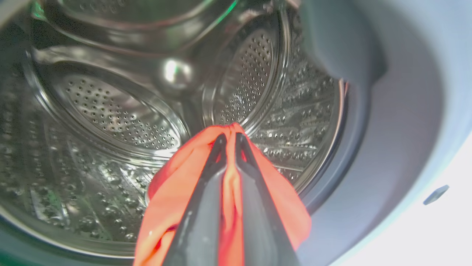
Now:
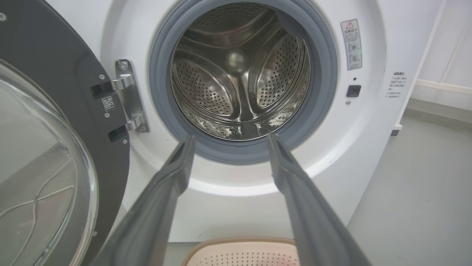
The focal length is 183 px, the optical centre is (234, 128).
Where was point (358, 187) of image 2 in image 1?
out of view
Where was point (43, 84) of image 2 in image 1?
out of view
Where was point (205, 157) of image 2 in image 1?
out of view
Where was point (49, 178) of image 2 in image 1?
out of view
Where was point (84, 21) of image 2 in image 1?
out of view
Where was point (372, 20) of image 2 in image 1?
out of view
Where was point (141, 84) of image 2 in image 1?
out of view
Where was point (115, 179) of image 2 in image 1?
out of view
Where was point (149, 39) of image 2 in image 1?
out of view
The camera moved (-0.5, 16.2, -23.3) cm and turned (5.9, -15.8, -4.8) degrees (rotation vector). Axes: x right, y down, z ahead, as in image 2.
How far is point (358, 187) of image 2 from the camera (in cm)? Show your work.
In image 1: out of view, so can't triangulate
Depth ≈ 44.5 cm
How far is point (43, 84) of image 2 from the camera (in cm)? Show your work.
In image 1: out of view, so can't triangulate
Depth ≈ 19.7 cm
